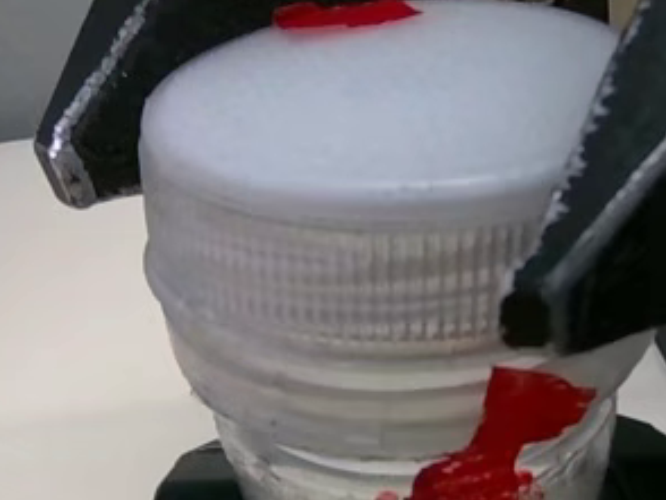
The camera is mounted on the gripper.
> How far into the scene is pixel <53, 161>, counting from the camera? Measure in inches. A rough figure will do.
About 3 in.
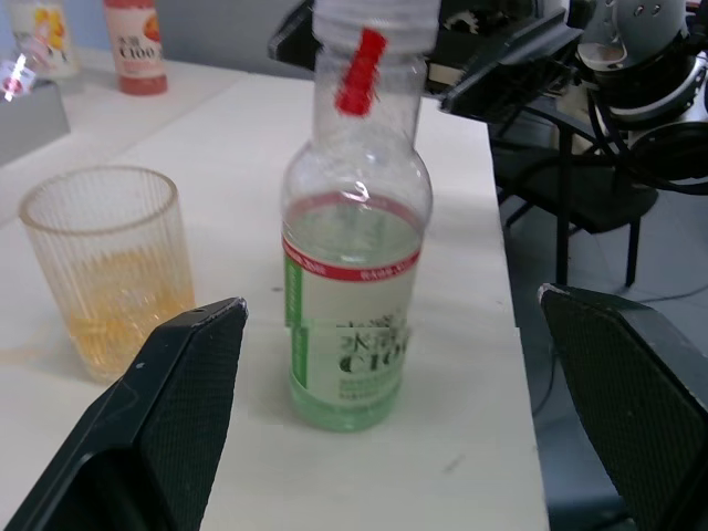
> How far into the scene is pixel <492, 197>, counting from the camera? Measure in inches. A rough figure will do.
About 17 in.
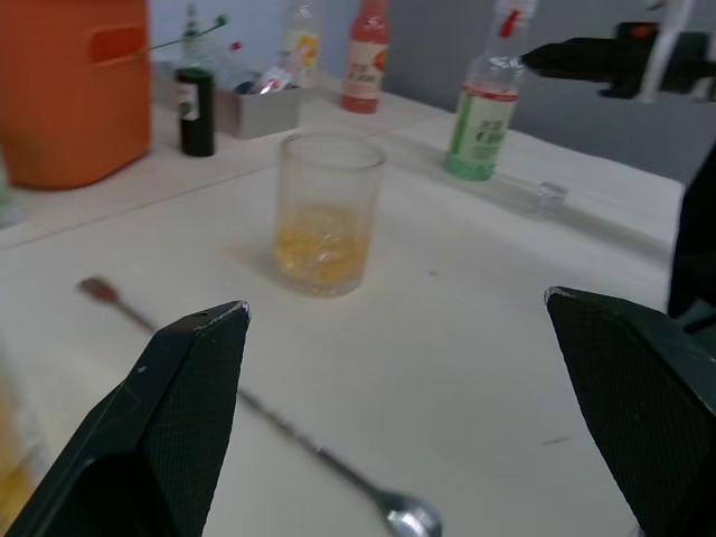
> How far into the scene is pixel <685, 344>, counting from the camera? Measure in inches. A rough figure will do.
About 3 in.
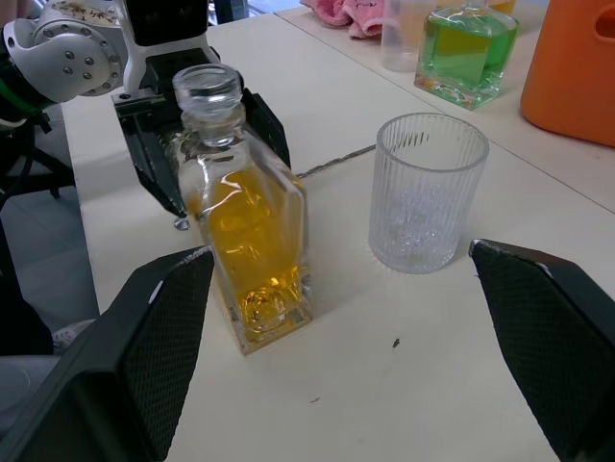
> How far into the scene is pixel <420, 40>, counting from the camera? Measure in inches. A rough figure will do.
About 19 in.
